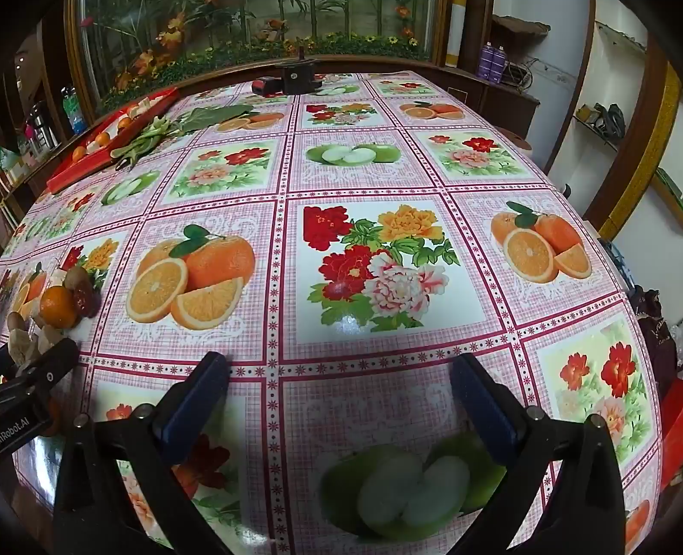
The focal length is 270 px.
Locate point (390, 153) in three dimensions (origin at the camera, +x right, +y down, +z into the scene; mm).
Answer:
(45, -114, 222)

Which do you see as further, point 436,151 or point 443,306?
point 436,151

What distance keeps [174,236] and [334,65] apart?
3.746 feet

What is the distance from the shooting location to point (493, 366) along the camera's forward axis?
0.352ft

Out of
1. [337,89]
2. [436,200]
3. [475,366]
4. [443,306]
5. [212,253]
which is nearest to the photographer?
[475,366]

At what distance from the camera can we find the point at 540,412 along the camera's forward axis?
5.8 cm

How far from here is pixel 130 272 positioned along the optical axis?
0.140 m

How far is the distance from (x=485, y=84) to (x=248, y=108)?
1176 mm

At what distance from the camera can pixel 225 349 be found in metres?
0.115

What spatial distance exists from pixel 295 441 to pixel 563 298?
170 millimetres

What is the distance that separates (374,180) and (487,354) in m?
0.148

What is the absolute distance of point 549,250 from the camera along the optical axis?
14.4 centimetres

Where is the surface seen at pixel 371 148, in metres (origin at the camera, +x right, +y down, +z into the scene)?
(0.029, -0.122, 0.229)

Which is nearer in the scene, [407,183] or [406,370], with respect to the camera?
[406,370]

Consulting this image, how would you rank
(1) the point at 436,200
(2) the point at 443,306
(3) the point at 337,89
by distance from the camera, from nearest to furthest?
(2) the point at 443,306, (1) the point at 436,200, (3) the point at 337,89

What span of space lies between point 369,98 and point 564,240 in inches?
12.94

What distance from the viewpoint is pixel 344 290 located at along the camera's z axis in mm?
136

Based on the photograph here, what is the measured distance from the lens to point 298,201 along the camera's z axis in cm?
17.9

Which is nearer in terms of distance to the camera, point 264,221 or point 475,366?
point 475,366

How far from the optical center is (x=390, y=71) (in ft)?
2.999

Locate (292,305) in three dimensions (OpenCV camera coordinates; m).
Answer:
(-0.024, 0.014, 0.130)

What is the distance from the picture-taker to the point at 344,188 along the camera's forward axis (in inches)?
7.41

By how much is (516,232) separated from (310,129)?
0.756ft
